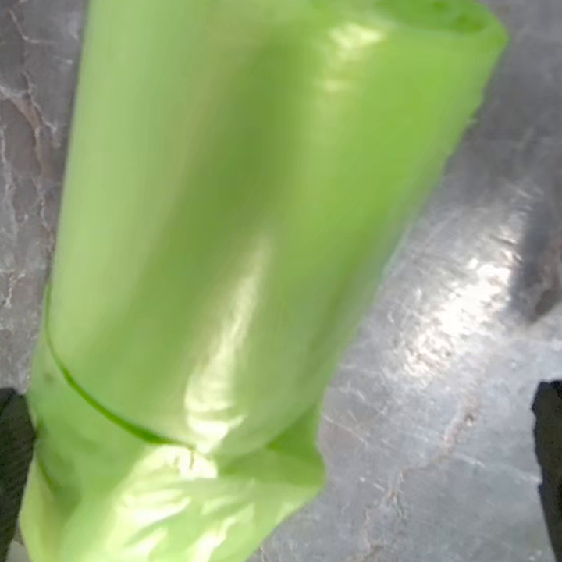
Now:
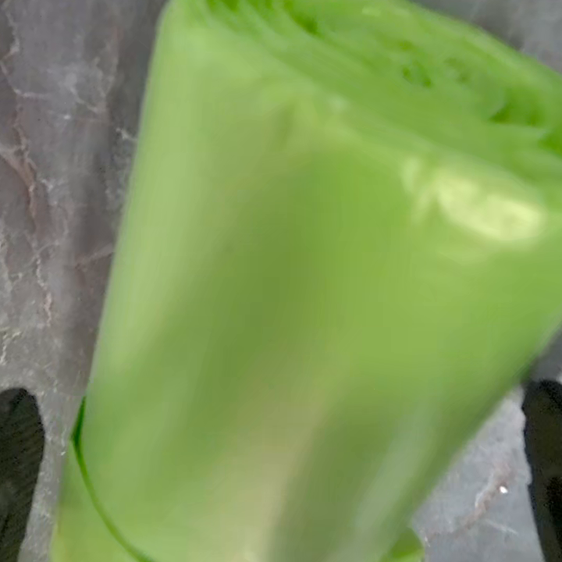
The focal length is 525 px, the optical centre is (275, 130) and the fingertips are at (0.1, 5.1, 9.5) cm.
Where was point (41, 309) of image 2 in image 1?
[45, 250]
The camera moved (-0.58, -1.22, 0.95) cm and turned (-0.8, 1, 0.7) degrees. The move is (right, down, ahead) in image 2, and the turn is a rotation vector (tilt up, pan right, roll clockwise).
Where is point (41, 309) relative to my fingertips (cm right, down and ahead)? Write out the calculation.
Same point in image 1: (45, 250)
Lens distortion: small
Without the rotation = (45, 250) rotated by (0.8, -1, -0.7) degrees = (36, 246)
Parallax in y = 246 - 309 = -63 px
Pixels from centre = 246 - 130 = 116 px
Depth = (focal length * move down - pixels from centre * move ahead) / parallax = (525 * (-1.22) - 116 * 0.95) / (-63) = (-640.5 - 110.2) / (-63) = -750.7 / (-63) = 11.9 cm
Right of the camera ~ -5.3 cm
Down from the camera ~ 3.8 cm
Offset = (right, down, depth) - fingertips = (-5.3, 3.8, 11.9) - (0.1, 5.1, 9.5) = (-5.4, -1.3, 2.4) cm
Would the fingertips close on that exact spot? no
